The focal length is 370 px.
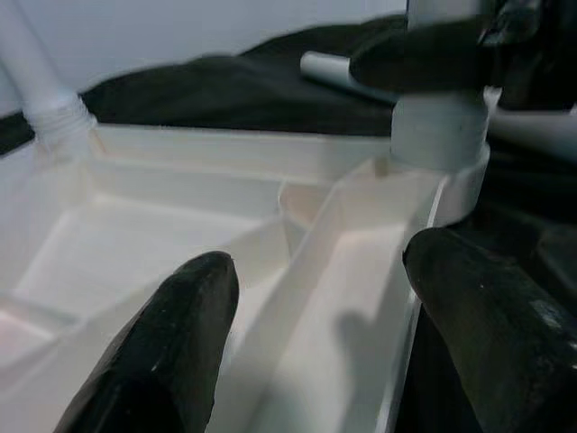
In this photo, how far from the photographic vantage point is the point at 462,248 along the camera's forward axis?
3.29 inches

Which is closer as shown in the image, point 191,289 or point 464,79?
point 191,289

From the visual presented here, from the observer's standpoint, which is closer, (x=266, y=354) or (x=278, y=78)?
(x=266, y=354)

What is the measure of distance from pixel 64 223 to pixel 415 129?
0.235 m

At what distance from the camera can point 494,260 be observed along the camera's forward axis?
0.077m

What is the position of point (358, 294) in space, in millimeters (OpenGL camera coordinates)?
(31, -38, -176)

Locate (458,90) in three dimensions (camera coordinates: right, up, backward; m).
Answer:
(0.074, 0.055, -0.163)

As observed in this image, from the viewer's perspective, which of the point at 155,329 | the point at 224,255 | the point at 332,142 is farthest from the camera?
the point at 332,142

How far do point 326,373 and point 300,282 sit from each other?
0.144 feet

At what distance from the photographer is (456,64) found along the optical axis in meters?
0.150

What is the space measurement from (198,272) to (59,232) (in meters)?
0.212

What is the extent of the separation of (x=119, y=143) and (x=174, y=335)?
24.6cm

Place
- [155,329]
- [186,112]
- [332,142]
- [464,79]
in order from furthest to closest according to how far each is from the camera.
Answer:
[186,112], [332,142], [464,79], [155,329]

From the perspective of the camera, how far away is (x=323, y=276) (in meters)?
0.188

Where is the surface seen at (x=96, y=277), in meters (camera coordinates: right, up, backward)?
(-0.114, -0.036, -0.212)

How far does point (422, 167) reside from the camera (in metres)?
0.191

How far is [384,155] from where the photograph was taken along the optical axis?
0.665 ft

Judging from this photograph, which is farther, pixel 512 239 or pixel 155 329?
pixel 512 239

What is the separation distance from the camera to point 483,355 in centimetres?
7.0

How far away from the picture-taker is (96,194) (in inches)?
10.87

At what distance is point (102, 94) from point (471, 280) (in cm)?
45.5

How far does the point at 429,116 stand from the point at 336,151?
0.180 ft

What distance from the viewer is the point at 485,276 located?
0.238ft
